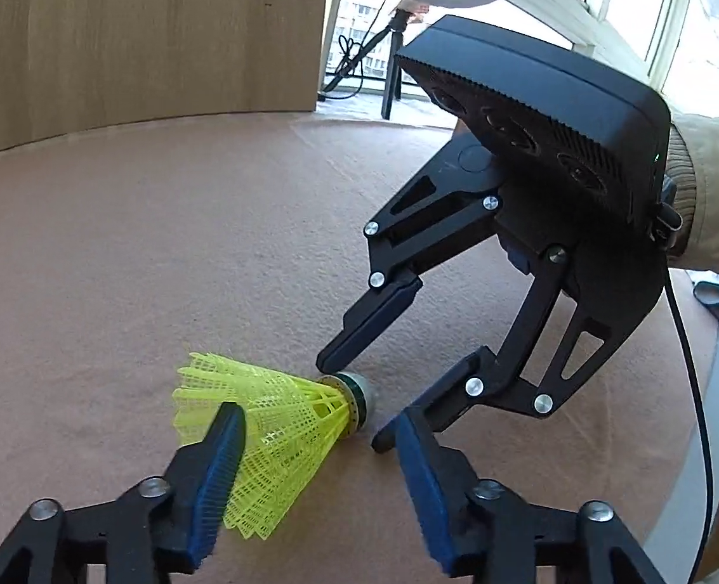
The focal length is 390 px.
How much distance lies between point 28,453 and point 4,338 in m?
0.074

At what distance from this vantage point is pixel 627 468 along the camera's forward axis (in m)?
0.182

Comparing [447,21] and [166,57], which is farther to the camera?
[166,57]

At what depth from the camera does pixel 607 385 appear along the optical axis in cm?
23.2

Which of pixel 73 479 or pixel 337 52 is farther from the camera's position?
pixel 337 52

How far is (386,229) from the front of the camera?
0.179 m

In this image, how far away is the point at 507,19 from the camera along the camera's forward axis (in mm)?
770

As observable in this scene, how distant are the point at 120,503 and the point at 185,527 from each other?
1.6 centimetres

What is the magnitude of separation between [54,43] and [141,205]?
10.92 inches

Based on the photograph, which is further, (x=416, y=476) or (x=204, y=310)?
(x=204, y=310)

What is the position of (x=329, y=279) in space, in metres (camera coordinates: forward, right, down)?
(0.242, -0.018, -0.008)

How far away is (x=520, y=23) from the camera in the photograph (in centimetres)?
79.2

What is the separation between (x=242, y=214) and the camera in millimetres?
274

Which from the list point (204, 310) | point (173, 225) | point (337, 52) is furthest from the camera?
point (337, 52)

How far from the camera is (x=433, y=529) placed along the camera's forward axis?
74 mm

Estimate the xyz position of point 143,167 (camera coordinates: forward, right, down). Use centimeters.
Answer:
(30.0, -19.1, -11.6)

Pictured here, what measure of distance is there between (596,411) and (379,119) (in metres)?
0.493

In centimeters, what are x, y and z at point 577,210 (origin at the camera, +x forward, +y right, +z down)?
(13.1, 8.4, -3.2)

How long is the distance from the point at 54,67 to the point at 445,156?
438 millimetres

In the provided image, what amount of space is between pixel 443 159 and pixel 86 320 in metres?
0.200

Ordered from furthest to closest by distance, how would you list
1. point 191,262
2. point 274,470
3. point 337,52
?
point 337,52
point 191,262
point 274,470

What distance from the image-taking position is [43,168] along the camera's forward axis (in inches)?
10.64

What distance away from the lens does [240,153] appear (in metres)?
0.355
